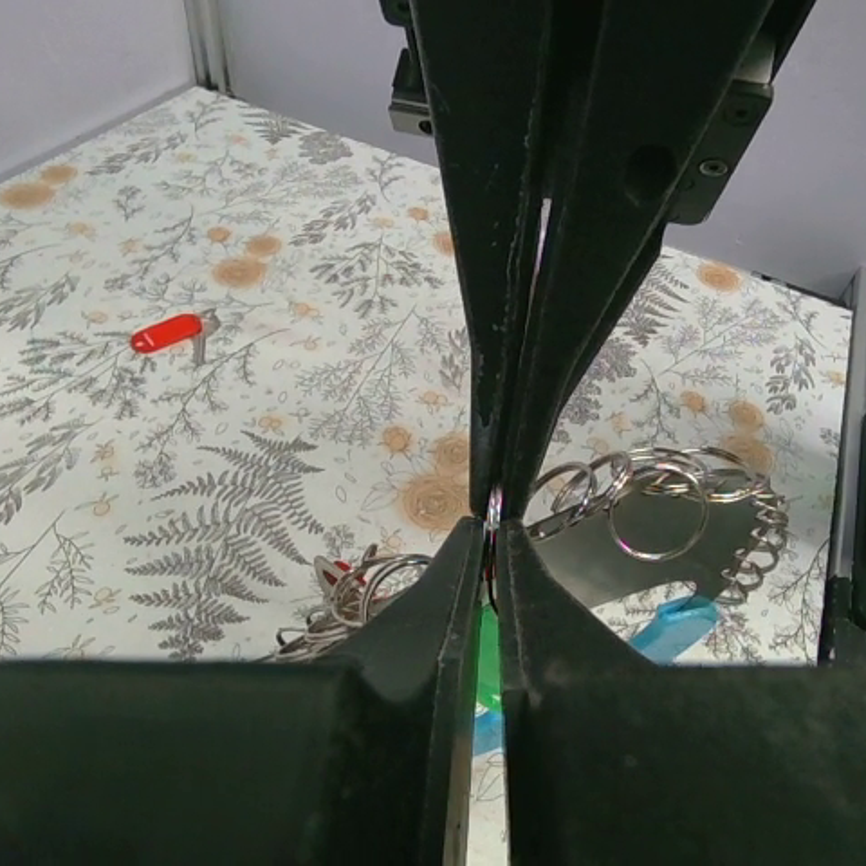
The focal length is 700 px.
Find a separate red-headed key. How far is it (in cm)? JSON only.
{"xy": [184, 325], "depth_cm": 49.4}
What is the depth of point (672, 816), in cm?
3.0
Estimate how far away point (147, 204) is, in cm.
59.1
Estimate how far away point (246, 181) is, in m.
0.637
